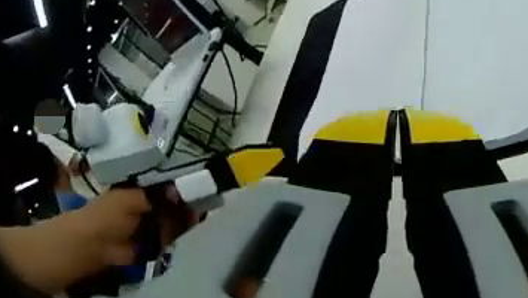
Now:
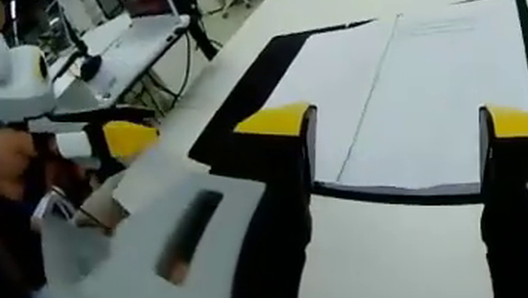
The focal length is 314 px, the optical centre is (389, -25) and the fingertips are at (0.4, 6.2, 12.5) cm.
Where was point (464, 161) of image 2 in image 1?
out of view
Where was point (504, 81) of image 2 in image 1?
out of view
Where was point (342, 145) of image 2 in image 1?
[413, 98]
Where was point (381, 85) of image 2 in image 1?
[435, 18]
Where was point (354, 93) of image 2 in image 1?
[410, 37]
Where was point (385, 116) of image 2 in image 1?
[451, 53]
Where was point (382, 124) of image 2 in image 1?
[450, 63]
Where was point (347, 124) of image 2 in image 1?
[413, 76]
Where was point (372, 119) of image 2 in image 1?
[437, 62]
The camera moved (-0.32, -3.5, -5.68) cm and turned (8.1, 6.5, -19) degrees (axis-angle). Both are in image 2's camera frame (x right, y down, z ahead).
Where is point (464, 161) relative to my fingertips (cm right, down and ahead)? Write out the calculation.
In image 1: out of view, so can't triangulate
Estimated depth: about 23.3 cm
Right of the camera: about 6.5 cm
Down from the camera: about 16.1 cm
Offset = (right, down, depth) - fingertips = (6.5, 16.1, 23.3) - (0.4, 6.2, 12.5) = (6.1, 9.9, 10.8) cm
Between the fingers? no
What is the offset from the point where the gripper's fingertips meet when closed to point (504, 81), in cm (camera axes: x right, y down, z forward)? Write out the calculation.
In image 1: out of view, so can't triangulate
Estimated depth: about 30.0 cm
Right of the camera: about 12.0 cm
Down from the camera: about 11.1 cm
Offset = (right, down, depth) - fingertips = (12.0, 11.1, 30.0) - (0.4, 6.2, 12.5) = (11.6, 4.9, 17.5) cm
Between the fingers? no
